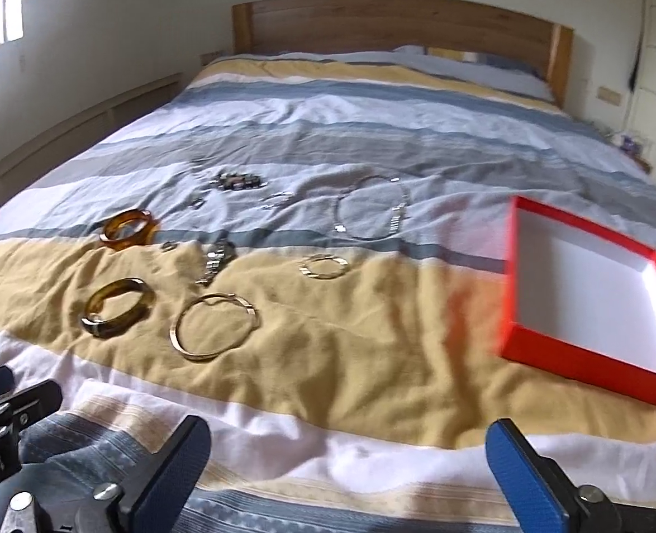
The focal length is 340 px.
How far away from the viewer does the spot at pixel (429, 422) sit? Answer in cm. That's 18.9 centimeters.
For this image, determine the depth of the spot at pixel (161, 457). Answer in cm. Around 7.3 centimeters.
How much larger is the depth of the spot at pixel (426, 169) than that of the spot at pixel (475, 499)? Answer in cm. Around 35.3 centimeters, I think.
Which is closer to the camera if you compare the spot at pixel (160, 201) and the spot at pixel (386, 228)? Should be the spot at pixel (386, 228).
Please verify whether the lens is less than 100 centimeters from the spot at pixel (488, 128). yes
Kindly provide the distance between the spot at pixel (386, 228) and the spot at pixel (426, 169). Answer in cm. It comes to 18.4 centimeters.
